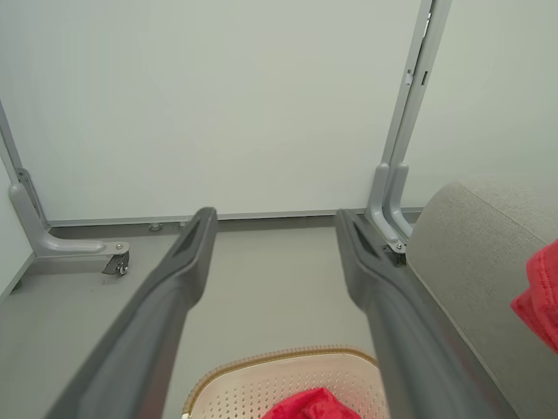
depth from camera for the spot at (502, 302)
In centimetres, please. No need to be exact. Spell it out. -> forty-six centimetres
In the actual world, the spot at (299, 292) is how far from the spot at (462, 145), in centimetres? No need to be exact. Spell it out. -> sixty-seven centimetres
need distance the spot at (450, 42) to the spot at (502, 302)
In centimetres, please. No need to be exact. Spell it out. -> sixty-four centimetres
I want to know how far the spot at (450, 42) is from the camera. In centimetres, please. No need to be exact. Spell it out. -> seventy-four centimetres
